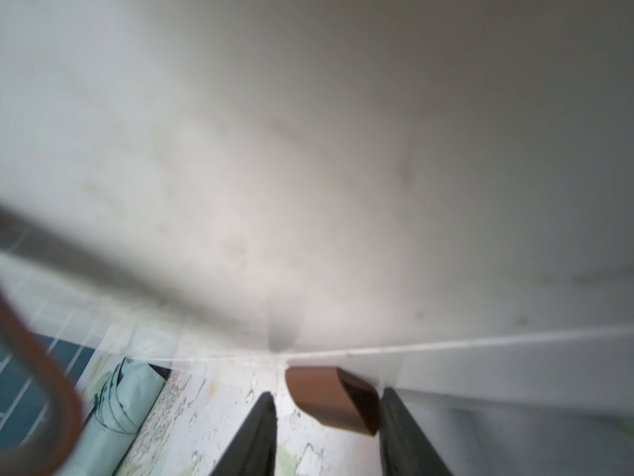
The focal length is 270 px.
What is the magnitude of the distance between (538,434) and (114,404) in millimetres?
306

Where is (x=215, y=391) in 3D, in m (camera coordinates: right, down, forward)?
(-0.077, 0.109, 0.202)

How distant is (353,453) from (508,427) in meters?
0.065

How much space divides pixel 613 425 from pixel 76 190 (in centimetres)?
14.2

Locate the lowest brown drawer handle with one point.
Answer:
(323, 397)

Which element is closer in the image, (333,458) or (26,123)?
(26,123)

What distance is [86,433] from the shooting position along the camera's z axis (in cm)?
23.0

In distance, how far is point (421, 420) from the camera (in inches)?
4.24

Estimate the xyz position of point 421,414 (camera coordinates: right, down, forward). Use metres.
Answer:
(0.044, 0.069, 0.109)

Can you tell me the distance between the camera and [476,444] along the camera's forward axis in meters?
0.093

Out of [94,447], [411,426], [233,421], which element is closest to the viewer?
[411,426]

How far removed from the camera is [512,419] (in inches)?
3.54

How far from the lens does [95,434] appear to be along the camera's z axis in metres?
0.227

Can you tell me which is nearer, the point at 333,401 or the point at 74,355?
the point at 333,401

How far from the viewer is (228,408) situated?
184mm

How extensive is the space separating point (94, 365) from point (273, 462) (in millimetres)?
497

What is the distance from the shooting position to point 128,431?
0.767 feet

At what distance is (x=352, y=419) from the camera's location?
91 mm
